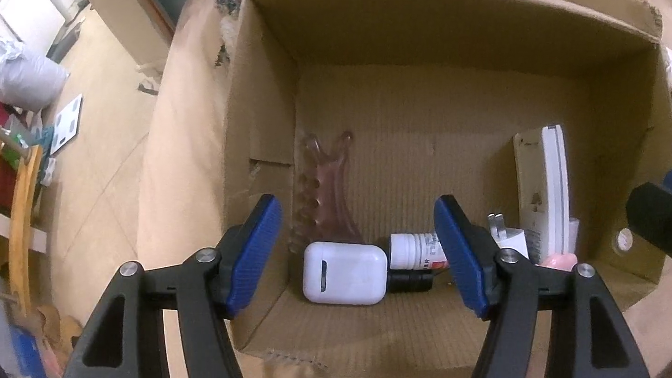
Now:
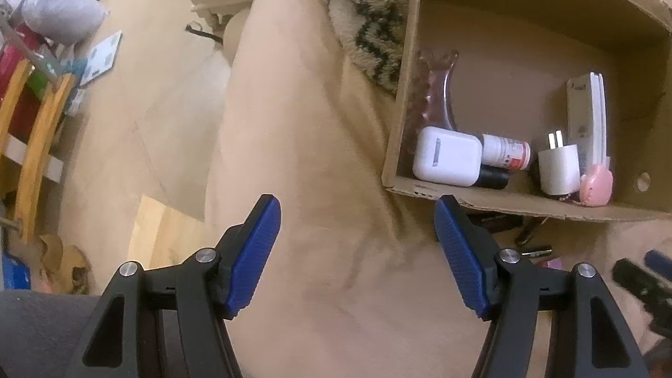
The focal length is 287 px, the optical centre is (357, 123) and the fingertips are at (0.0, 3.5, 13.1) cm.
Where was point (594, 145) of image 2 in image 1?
[551, 225]
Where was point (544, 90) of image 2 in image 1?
[482, 155]
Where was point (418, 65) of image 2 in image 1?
[304, 157]
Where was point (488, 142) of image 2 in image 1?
[398, 246]
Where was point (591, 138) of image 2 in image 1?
[546, 215]
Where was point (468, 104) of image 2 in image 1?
[373, 198]
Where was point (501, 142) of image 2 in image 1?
[415, 243]
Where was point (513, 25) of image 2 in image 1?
[430, 76]
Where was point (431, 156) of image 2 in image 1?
[318, 281]
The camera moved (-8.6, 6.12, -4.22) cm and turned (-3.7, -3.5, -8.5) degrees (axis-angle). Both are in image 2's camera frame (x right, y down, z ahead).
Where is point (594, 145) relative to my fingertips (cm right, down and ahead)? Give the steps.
In image 1: (551, 225)
Lens distortion: too large to triangulate
Estimated depth ≈ 19.5 cm
Right of the camera ≈ 21.8 cm
Down from the camera ≈ 2.0 cm
From the fingertips = (right, down, depth) - fingertips = (21.8, 2.0, 19.5) - (0.0, 3.5, 13.1) = (21.8, -1.5, 6.4) cm
Would closing now pinch that exact spot? no
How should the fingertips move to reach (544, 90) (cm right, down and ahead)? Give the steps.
In image 1: (482, 155)
Lens distortion: too large to triangulate
Estimated depth ≈ 24.7 cm
Right of the camera ≈ 19.2 cm
Down from the camera ≈ -3.4 cm
From the fingertips = (right, down, depth) - fingertips = (19.2, -3.4, 24.7) - (0.0, 3.5, 13.1) = (19.2, -6.9, 11.6) cm
Would closing now pinch that exact spot? no
